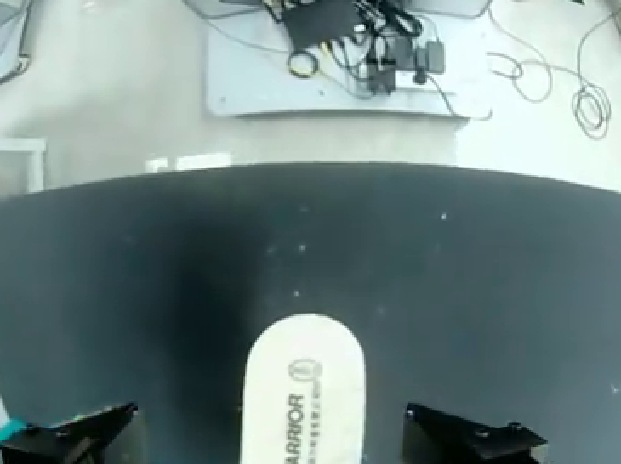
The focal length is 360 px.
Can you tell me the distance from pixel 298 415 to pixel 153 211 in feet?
0.80

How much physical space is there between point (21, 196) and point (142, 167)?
0.78 metres

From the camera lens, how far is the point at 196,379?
341 millimetres

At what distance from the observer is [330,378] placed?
17.9 centimetres

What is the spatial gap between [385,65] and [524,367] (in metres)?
0.78

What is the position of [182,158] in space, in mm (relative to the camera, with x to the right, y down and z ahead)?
(-393, -240, 1071)

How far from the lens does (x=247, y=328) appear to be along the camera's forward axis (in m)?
0.33

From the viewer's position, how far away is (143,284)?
337 millimetres

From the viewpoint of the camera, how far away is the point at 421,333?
30.5 centimetres

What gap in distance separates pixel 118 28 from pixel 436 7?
107.1cm

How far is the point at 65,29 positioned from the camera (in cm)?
107.4

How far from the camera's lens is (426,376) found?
1.011 ft

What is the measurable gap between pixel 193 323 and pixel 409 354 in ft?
0.69

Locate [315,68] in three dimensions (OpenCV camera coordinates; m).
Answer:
(0.023, -0.447, 0.913)

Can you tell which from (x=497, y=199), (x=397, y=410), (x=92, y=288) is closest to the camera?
(x=497, y=199)

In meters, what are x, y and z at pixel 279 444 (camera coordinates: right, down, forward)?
(-0.015, 0.114, 0.170)

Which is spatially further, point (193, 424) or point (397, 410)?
point (193, 424)

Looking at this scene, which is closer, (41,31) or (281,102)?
(281,102)

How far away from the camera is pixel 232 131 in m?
1.04

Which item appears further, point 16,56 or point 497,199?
point 16,56

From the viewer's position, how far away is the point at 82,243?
0.34 meters

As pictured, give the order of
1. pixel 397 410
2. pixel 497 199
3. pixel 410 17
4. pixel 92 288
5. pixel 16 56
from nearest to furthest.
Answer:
1. pixel 497 199
2. pixel 397 410
3. pixel 92 288
4. pixel 410 17
5. pixel 16 56

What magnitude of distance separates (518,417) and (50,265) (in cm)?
56.7
